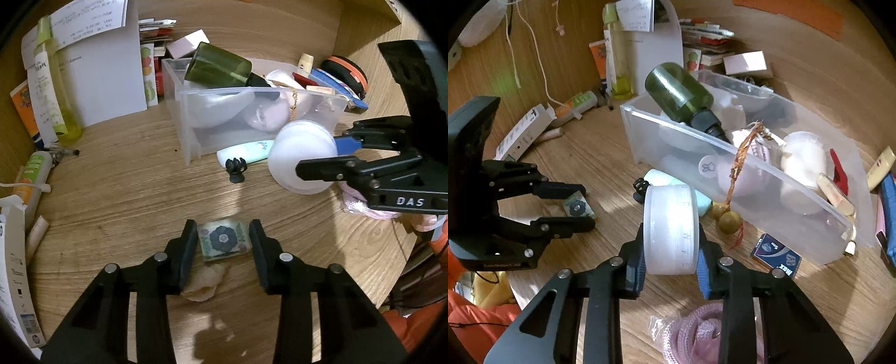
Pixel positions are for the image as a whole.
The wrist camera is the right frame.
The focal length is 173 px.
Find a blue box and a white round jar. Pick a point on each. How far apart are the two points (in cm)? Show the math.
Blue box: at (777, 256), depth ≈ 12.4 cm
White round jar: at (672, 224), depth ≈ 9.3 cm
Difference across the image ≈ 10.4 cm
Depth difference = 12.4 - 9.3 = 3.1 cm
Distance = √(difference across the image² + depth difference²) = √(10.4² + 3.1²) = 10.9 cm
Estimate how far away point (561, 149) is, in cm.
23.5
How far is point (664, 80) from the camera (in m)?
0.126
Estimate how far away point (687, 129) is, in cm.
12.0
